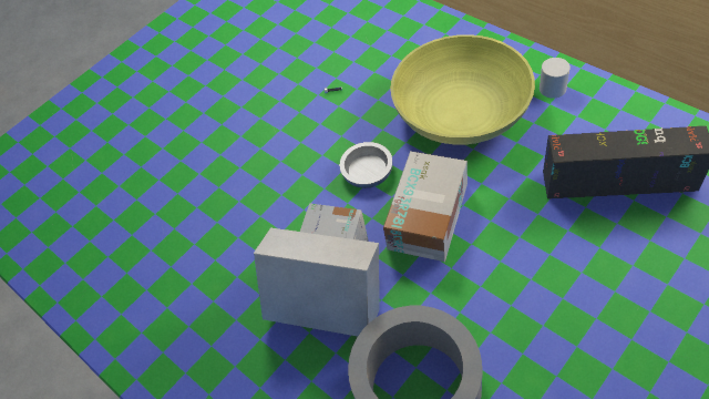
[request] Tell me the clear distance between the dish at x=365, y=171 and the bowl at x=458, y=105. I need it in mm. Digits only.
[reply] 33
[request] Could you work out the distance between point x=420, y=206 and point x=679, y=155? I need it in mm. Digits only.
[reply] 233
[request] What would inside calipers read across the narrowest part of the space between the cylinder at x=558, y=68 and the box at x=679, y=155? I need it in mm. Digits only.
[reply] 99
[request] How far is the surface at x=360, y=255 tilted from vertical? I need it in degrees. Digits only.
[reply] 67
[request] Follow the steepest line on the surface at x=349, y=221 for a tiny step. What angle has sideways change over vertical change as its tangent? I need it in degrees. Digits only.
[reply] 90
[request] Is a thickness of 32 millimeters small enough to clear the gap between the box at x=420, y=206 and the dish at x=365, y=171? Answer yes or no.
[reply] No
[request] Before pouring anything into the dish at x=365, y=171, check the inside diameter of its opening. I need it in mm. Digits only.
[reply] 46
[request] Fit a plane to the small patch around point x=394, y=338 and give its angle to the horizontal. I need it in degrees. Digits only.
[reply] 90
